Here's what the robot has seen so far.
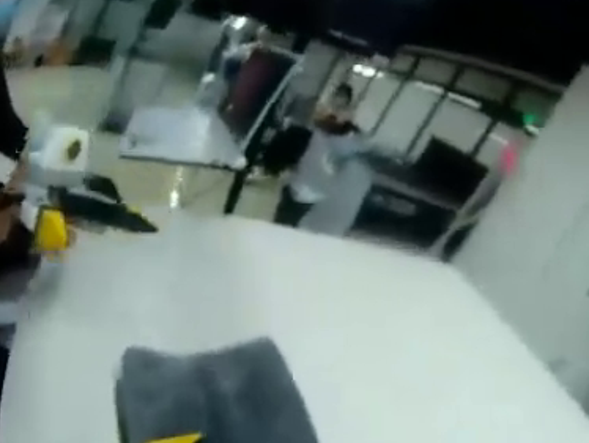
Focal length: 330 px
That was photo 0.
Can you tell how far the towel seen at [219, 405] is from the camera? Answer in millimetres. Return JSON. {"result_mm": 292}
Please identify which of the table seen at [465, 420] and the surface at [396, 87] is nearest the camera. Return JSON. {"result": "table seen at [465, 420]"}
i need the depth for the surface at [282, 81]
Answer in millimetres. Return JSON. {"result_mm": 647}
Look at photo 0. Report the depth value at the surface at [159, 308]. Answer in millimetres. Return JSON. {"result_mm": 453}
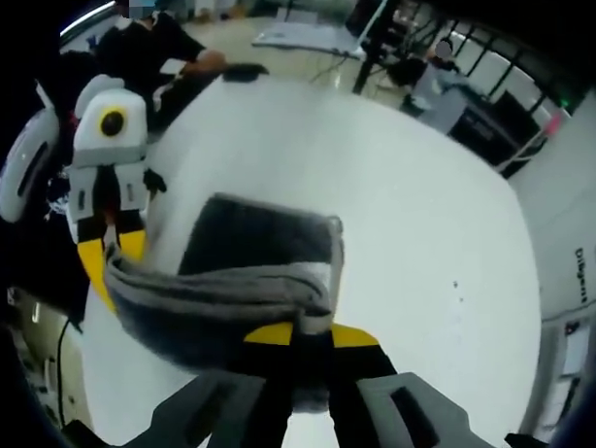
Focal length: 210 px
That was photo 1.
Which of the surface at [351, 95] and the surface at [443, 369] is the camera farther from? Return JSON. {"result": "surface at [351, 95]"}
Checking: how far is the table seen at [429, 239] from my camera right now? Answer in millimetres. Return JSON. {"result_mm": 304}
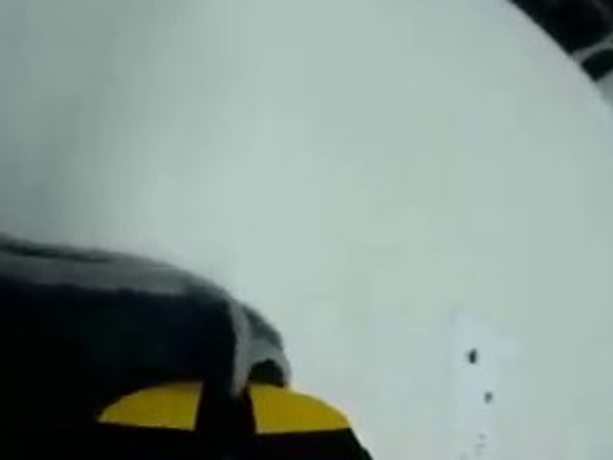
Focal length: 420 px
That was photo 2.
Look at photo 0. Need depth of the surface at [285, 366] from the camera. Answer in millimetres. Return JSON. {"result_mm": 348}
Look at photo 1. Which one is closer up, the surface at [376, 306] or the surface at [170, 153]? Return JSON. {"result": "surface at [376, 306]"}
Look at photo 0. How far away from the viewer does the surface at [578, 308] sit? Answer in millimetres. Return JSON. {"result_mm": 1742}
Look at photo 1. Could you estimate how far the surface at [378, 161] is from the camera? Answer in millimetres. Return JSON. {"result_mm": 361}
